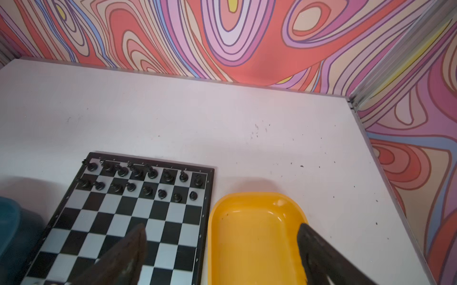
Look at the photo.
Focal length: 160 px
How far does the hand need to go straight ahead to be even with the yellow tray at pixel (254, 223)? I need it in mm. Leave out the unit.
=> 151
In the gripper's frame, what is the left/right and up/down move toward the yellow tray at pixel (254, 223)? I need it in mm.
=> right 72 / down 188
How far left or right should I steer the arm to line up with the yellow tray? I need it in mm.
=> right 72
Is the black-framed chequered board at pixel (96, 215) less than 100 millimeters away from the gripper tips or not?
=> No
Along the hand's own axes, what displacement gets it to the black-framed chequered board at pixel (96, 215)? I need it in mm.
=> left 224 / down 159 / forward 147
